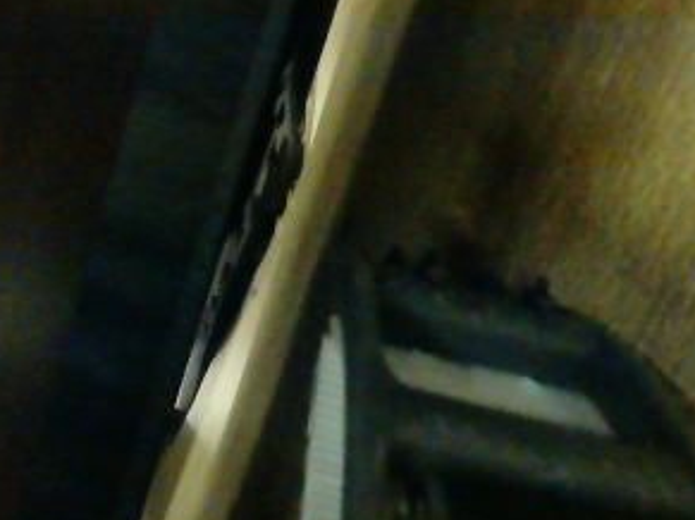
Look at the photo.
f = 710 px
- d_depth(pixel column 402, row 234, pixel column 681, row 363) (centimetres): 11.1
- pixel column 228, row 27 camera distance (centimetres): 42.3
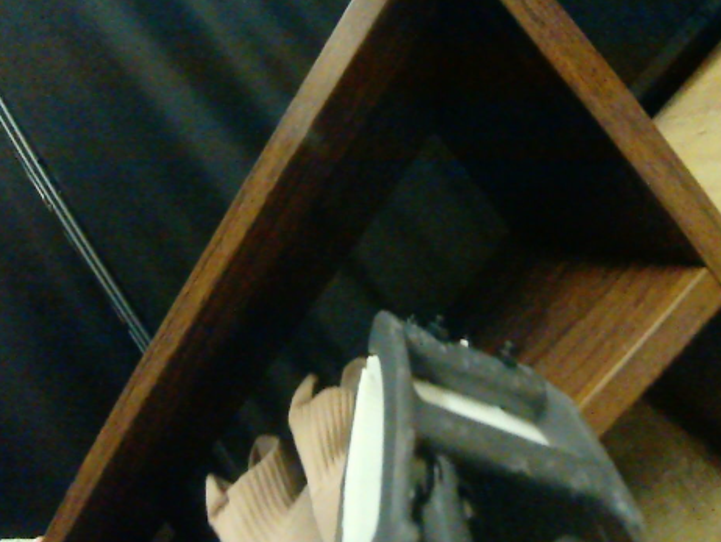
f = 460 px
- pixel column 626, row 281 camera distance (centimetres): 19.9
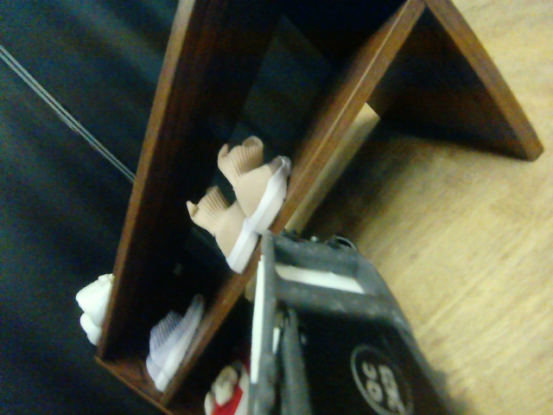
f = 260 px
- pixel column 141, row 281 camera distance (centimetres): 34.4
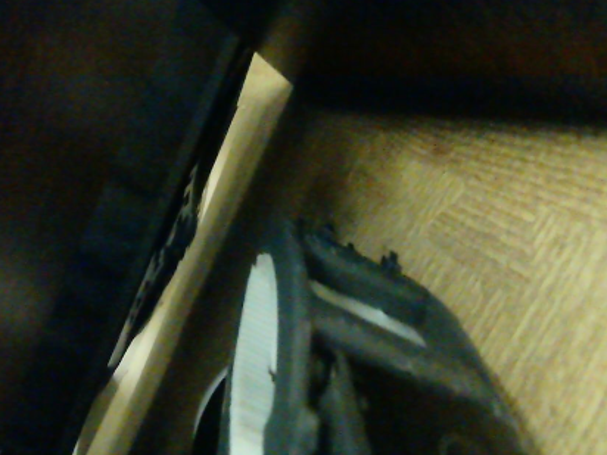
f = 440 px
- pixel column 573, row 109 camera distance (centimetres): 9.4
